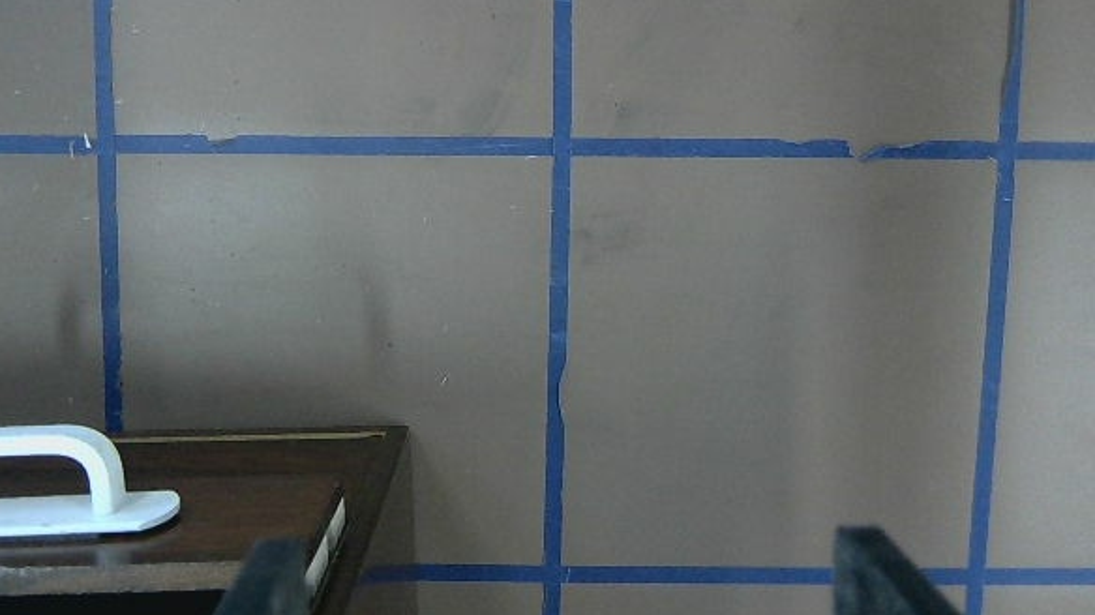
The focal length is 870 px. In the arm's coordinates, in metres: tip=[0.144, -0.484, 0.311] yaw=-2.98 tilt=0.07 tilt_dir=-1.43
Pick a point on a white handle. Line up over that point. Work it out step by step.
White handle: at (64, 439)
Spot straight below the gripper: (526, 320)
Error right in the picture: about -0.192 m
Error up in the picture: about -0.026 m
Picture right, in the arm's axes = (cos(yaw), sin(yaw)) = (cos(-2.98), sin(-2.98)) = (-0.987, -0.161)
Picture up, in the arm's axes = (-sin(yaw), cos(yaw)) = (0.161, -0.987)
Move = error right * picture right + error up * picture up = -0.192 * (-0.987, -0.161) + (-0.026) * (0.161, -0.987) = (0.185, 0.057) m
Target = tip + move = (0.144, -0.484) + (0.185, 0.057) = (0.329, -0.427) m
Distance to move = sqrt(0.185^2 + 0.057^2) = 0.194 m
Already lined up (within 0.02 m)? 0.194 >= 0.02, so no
